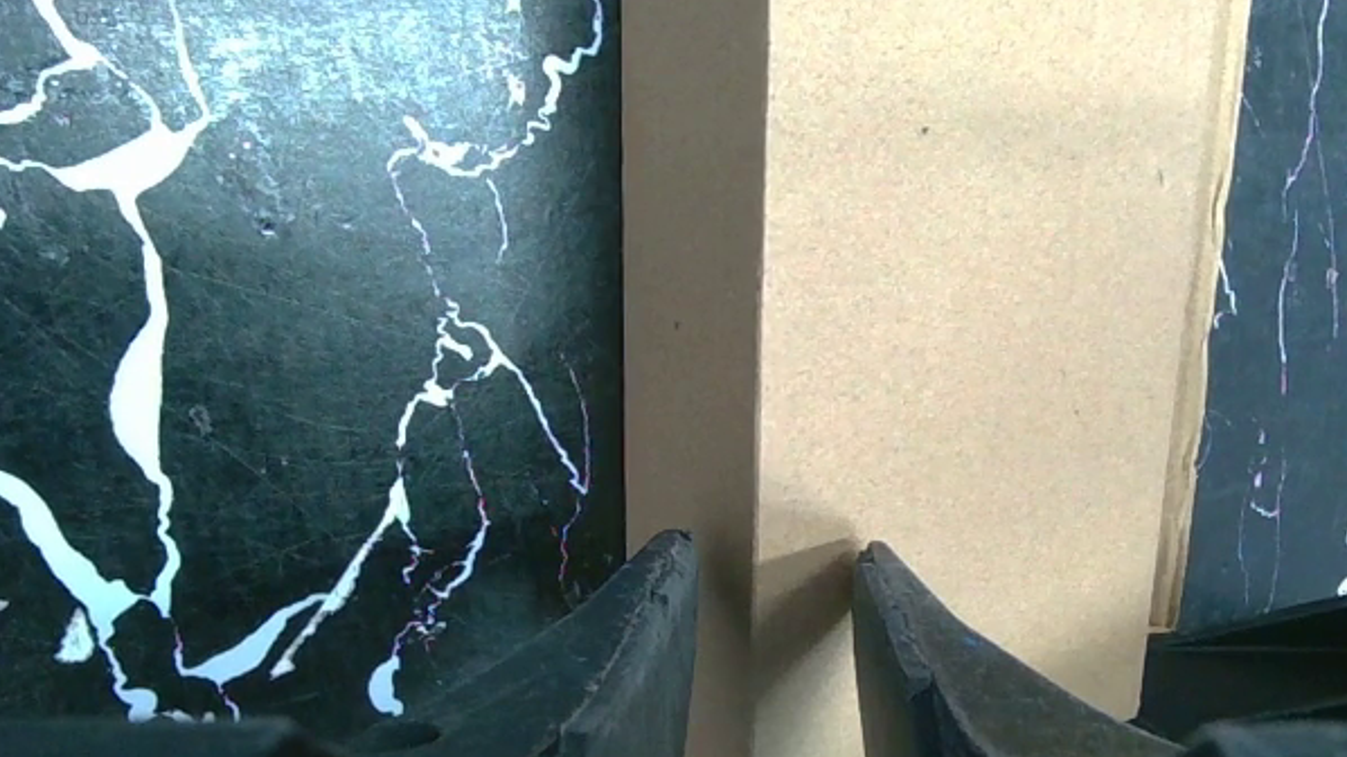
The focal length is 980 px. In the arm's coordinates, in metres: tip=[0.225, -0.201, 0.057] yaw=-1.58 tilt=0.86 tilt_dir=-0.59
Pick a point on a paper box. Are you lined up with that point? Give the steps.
Paper box: pixel (931, 73)
Where the gripper would land if lowered straight down: (768, 559)
Offset right in the picture ~ 0.021 m
Offset up in the picture ~ 0.071 m
Picture right, in the arm's axes = (cos(yaw), sin(yaw)) = (cos(-1.58), sin(-1.58)) = (-0.009, -1.000)
Picture up, in the arm's axes = (-sin(yaw), cos(yaw)) = (1.000, -0.009)
Move = offset right * picture right + offset up * picture up = 0.021 * (-0.009, -1.000) + 0.071 * (1.000, -0.009) = (0.071, -0.022) m
New position = tip + move = (0.225, -0.201) + (0.071, -0.022) = (0.296, -0.223) m
Distance to move = sqrt(0.071**2 + (-0.022)**2) = 0.074 m
Lined up (within 0.02 m)? 0.074 >= 0.02, so no
